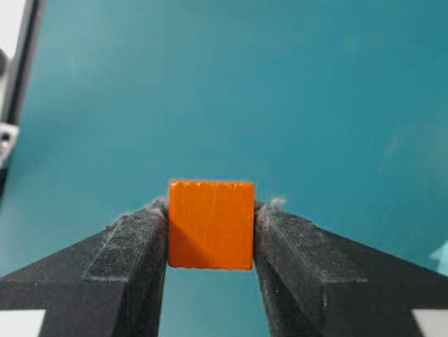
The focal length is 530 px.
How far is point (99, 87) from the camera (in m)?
0.336
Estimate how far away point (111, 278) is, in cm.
9.4
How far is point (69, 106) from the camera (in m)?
0.337
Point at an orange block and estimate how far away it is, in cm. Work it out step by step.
Location: (211, 212)
Edges: (209, 267), (212, 180)
Apparent size = sqrt((212 - 209)^2 + (267 - 180)^2) = 87 px
True size ≈ 2.3 cm
Depth = focal length * true size / apparent size = 530 * 2.3 / 87 = 14.0 cm
